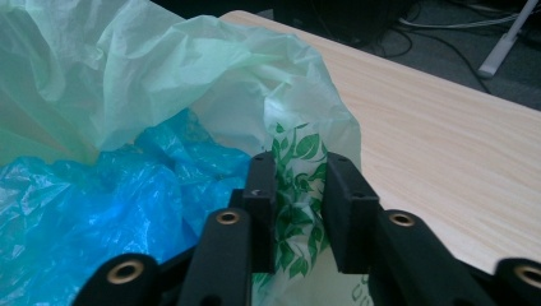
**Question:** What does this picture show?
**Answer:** A black gripper is closed around part of a pale plastic bag with a green leaf print, next to a crumpled blue plastic bag on a light wood-look table.

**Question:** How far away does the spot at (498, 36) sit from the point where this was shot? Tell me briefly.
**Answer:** About 154.4 cm from the camera.

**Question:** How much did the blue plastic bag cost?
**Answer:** The photo can't tell me what it cost.

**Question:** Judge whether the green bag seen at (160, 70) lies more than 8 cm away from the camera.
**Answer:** yes

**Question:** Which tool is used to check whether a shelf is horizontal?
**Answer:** A spirit level

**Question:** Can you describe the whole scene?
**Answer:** A black two-fingered gripper reaches in over a light wood-look table and pinches a pale green plastic bag printed with green leaves. A shiny, crumpled blue plastic bag lies to the left. Beyond the table's edge, cables and a light-coloured leg or stand can be seen on a dark floor.

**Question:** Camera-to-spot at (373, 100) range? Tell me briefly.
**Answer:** That's 34.0 cm.

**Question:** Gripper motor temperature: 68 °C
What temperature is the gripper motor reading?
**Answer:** It reads 68 °C.

